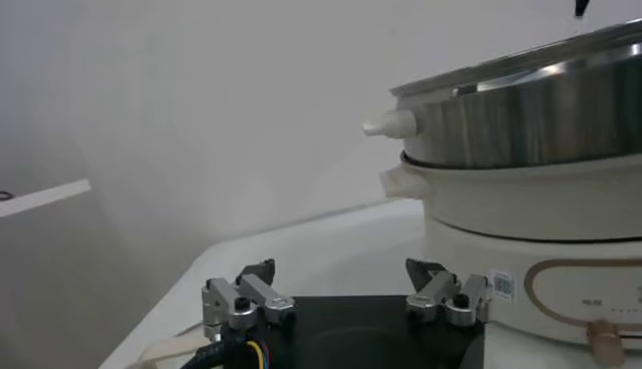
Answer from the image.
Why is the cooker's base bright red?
It isn't red, the cooker's base is white.

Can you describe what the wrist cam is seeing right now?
A white electric cooker with a metal steamer section on top stands on a white surface at the right, against a plain pale wall. The gripper's two jaws are open at the bottom of the frame, with some colored wires showing near the left one.

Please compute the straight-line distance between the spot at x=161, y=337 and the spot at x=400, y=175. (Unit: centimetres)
36.4

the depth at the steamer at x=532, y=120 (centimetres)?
20.4

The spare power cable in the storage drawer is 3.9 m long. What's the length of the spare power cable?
3.9 m

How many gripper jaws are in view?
Two gripper jaws are in view.

